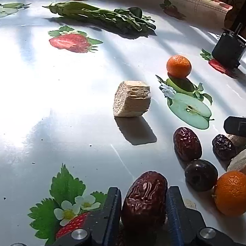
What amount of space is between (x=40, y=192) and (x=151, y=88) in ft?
0.53

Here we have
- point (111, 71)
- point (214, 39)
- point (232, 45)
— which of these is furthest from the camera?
point (214, 39)

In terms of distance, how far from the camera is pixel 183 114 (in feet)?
0.71

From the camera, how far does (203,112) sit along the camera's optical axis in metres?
0.23

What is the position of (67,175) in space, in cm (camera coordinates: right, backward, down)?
(-3.8, -13.8, 3.5)

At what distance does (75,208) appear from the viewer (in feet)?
0.41

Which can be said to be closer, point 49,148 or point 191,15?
point 49,148

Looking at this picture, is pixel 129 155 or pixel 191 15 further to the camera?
pixel 191 15

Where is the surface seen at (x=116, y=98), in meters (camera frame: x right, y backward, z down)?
(-0.006, -0.190, -0.022)

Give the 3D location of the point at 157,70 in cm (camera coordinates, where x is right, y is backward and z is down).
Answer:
(4.4, -26.7, -6.9)

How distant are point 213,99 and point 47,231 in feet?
0.79

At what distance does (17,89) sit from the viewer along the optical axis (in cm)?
18.0

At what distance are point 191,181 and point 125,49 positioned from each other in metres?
0.20

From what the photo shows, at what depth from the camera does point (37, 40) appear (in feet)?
0.82

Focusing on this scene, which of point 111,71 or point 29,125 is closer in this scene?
point 29,125

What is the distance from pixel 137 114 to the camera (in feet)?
0.60

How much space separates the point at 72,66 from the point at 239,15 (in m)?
1.40

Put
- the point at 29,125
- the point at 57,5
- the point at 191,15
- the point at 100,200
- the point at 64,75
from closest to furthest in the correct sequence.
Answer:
the point at 100,200
the point at 29,125
the point at 64,75
the point at 57,5
the point at 191,15

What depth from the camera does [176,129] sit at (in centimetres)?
19.7

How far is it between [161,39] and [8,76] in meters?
0.26

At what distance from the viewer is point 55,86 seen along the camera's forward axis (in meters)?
0.20

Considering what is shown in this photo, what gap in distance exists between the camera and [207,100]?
9.93 inches

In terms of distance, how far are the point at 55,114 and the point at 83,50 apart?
0.12 meters
